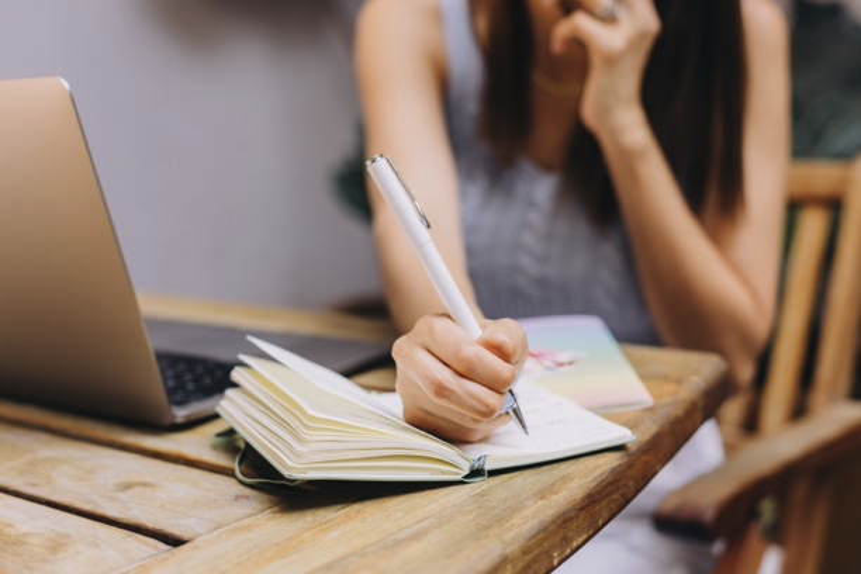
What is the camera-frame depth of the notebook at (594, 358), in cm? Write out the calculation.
Opposite edges: (519, 321), (653, 402)
Actual size across the view ≈ 12.3 cm
Size in the image = √((653 - 519)² + (402 - 321)²) = 157 px
Focal length ≈ 810 px
Depth = focal length · actual size / size in the image = 810 · 12.3 / 157 = 63.5 cm
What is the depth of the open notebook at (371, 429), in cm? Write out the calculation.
Opposite edges: (229, 377), (628, 443)
Actual size across the view ≈ 23.3 cm
Size in the image = √((628 - 229)² + (443 - 377)²) = 404 px
Depth = focal length · actual size / size in the image = 810 · 23.3 / 404 = 46.7 cm
